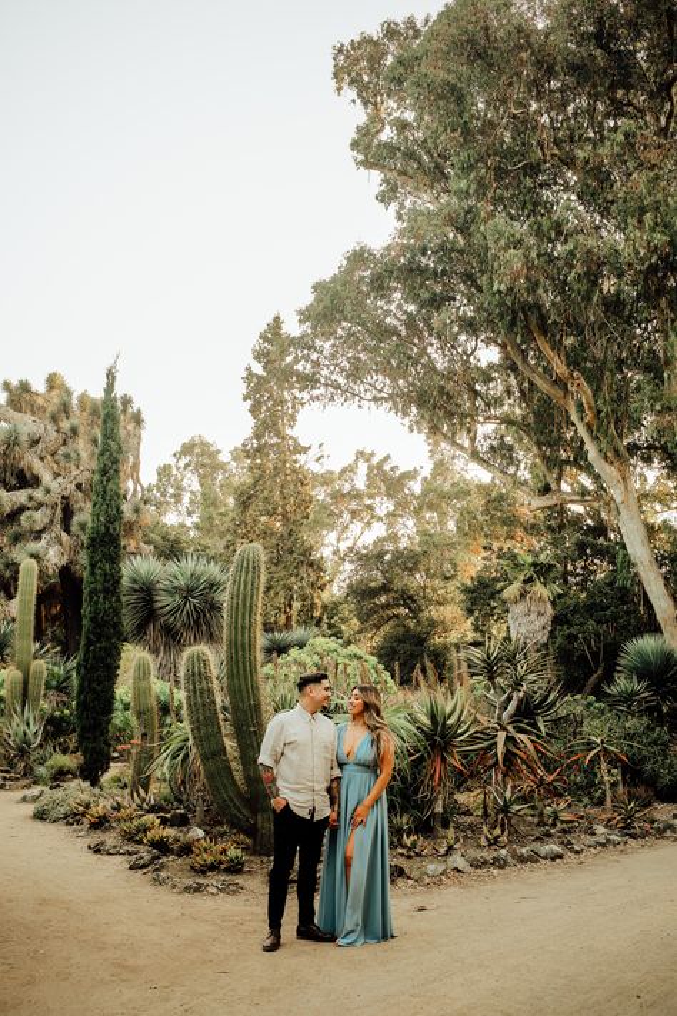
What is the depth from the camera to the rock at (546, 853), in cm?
780.9
